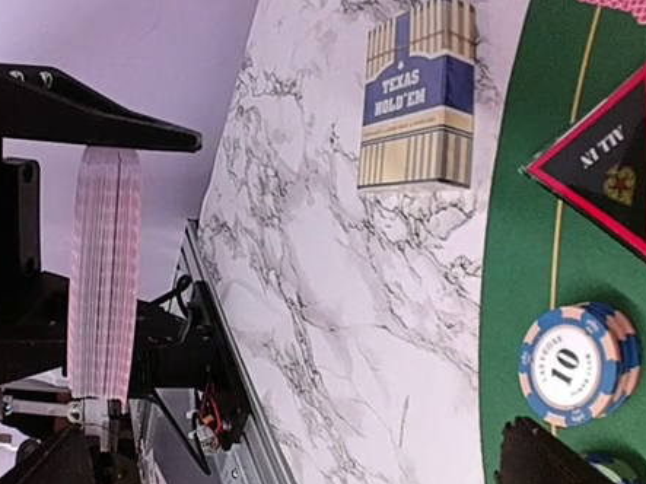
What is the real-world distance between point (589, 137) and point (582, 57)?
0.121ft

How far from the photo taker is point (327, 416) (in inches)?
11.92

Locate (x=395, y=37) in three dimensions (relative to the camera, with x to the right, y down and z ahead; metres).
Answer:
(0.038, -0.104, 0.240)

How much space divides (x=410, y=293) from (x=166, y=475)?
58.5cm

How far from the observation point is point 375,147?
249 millimetres

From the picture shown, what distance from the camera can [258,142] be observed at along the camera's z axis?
0.448m

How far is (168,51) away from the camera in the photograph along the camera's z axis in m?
0.528

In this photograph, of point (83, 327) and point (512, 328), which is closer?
point (83, 327)

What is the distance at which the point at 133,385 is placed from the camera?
0.431 m

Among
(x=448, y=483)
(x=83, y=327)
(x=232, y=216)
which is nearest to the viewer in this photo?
(x=83, y=327)

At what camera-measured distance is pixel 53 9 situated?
0.450m

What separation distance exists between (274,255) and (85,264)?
0.950 ft

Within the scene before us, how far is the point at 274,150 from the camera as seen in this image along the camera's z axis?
41.6 cm

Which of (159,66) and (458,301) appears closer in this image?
(458,301)

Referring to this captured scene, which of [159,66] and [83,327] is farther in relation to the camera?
[159,66]

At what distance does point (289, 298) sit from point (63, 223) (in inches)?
15.18

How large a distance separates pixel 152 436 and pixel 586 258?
77.4 cm

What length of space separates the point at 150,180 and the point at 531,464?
1.956 feet

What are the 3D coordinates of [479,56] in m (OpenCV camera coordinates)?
(0.073, -0.085, 0.214)

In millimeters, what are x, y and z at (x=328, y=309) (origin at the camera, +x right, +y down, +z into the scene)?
(4, 42, 314)

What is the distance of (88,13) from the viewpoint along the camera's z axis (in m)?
0.469

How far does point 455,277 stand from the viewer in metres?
0.220

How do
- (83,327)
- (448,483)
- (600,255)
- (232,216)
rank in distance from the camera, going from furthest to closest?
(232,216), (448,483), (600,255), (83,327)
